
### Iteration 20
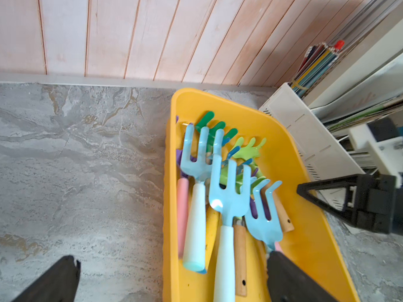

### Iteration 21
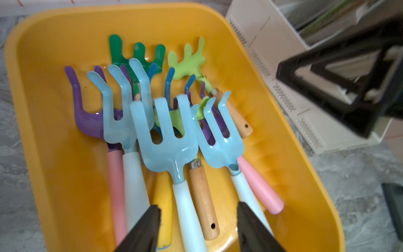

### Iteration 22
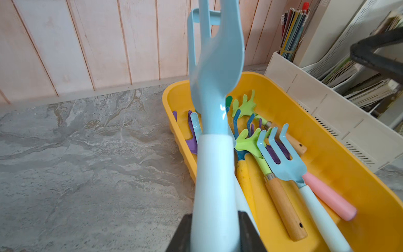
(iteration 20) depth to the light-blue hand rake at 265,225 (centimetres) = 30.7
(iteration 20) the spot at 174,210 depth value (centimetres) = 21.3
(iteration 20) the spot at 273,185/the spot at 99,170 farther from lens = spot at 273,185
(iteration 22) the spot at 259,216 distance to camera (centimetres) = 24.3
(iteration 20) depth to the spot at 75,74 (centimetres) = 33.2
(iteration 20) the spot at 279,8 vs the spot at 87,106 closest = spot at 87,106
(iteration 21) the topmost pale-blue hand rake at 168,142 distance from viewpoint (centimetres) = 15.4
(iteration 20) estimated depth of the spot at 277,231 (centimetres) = 31.1
